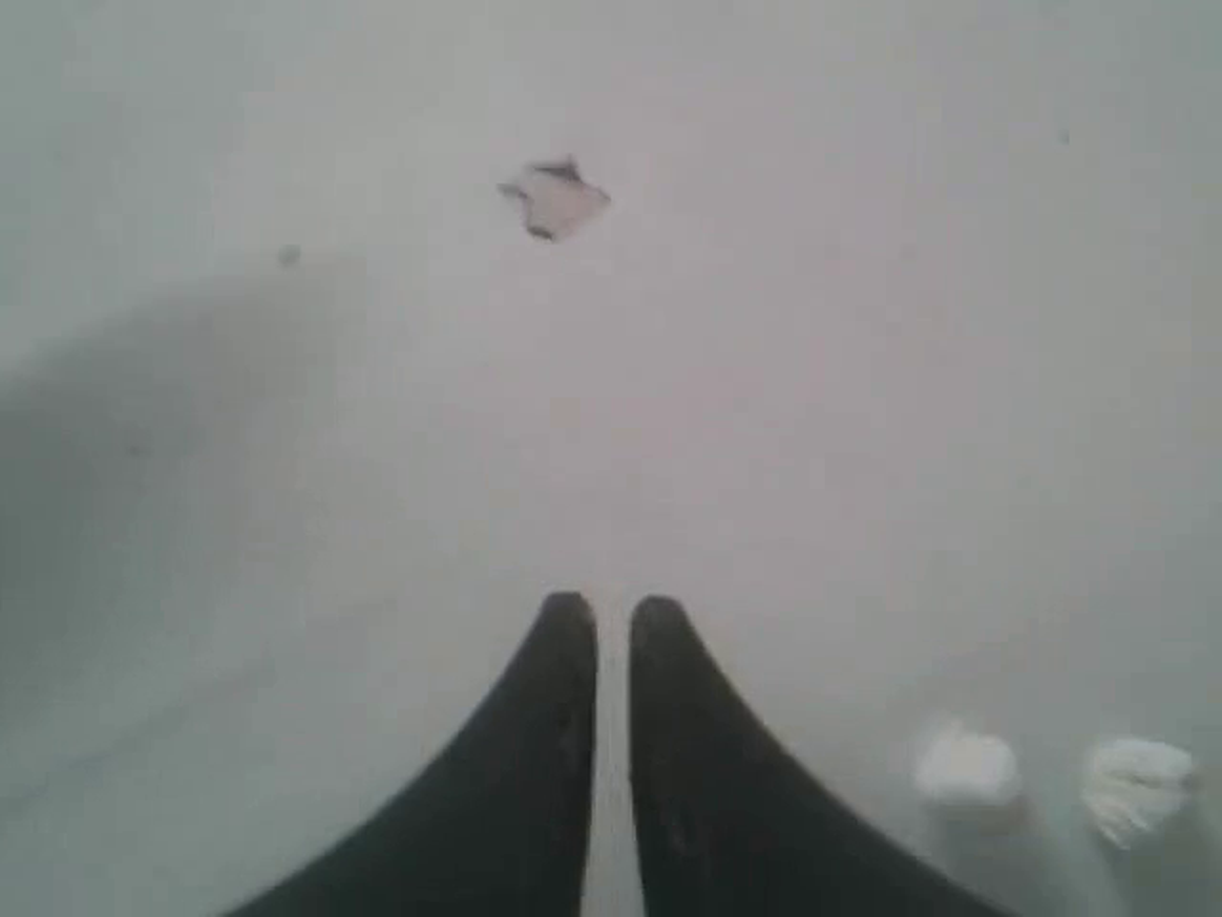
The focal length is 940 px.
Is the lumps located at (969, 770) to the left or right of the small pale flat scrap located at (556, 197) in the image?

right

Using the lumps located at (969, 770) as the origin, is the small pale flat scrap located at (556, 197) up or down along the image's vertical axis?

up

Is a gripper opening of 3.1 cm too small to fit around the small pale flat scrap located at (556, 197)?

no

